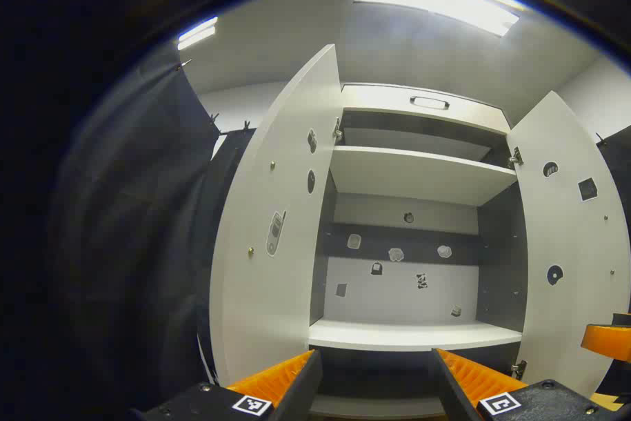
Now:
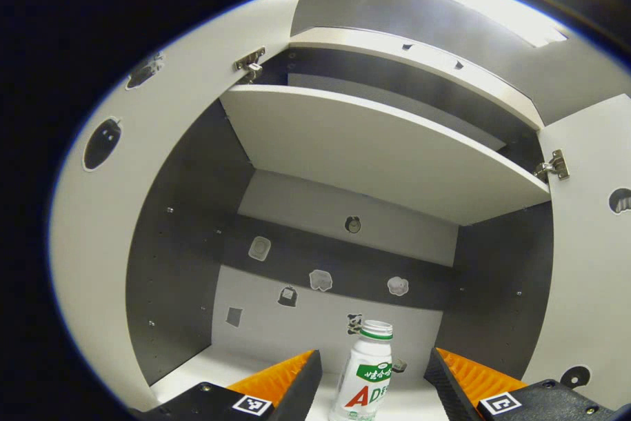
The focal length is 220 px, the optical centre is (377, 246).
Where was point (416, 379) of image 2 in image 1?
[470, 321]
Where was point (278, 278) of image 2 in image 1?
[368, 258]
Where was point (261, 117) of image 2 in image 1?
[346, 164]
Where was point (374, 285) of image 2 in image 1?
[429, 253]
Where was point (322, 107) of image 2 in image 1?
[384, 158]
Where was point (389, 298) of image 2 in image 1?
[441, 260]
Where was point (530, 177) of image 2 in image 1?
[503, 170]
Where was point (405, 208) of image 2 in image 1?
[438, 203]
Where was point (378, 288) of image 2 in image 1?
[432, 254]
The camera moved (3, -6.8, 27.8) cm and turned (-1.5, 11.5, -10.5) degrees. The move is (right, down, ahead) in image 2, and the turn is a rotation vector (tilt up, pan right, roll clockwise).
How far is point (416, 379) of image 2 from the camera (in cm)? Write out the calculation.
In image 1: (470, 321)
Lens distortion: too large to triangulate
Depth ≈ 46.9 cm
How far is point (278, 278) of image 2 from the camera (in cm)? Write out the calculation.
In image 1: (368, 258)
Lens distortion: too large to triangulate
Depth ≈ 41.4 cm
